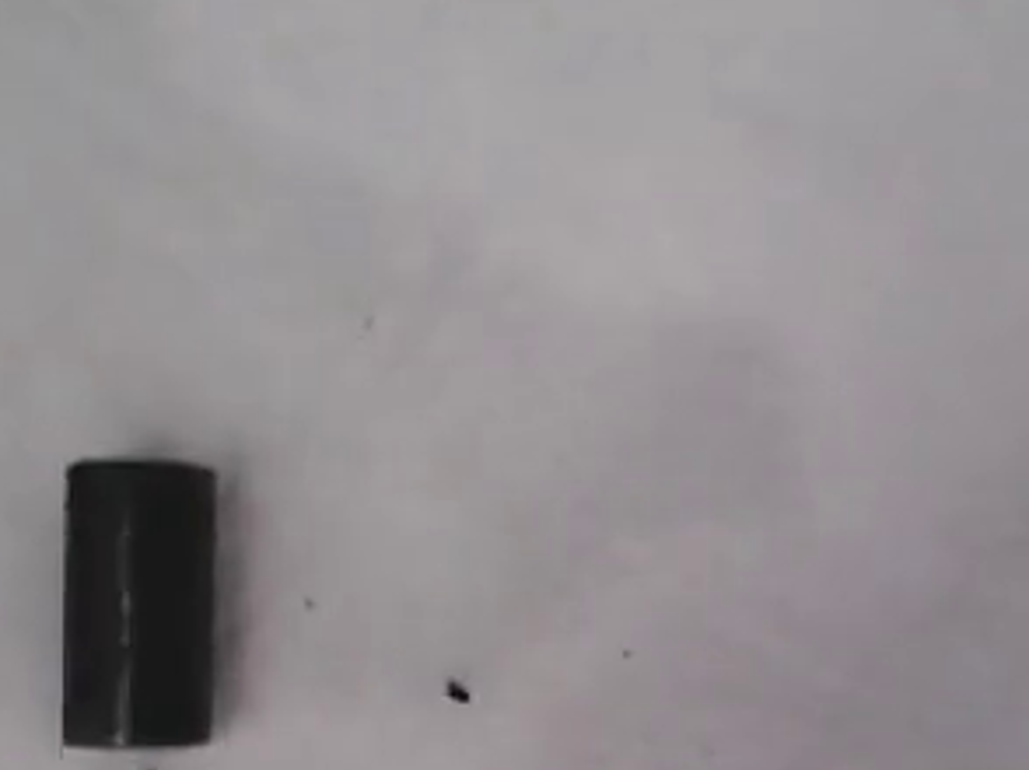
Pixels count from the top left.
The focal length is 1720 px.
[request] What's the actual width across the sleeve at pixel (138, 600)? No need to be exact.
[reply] 0.02 m
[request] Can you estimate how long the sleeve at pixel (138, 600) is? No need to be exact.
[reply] 0.04 m
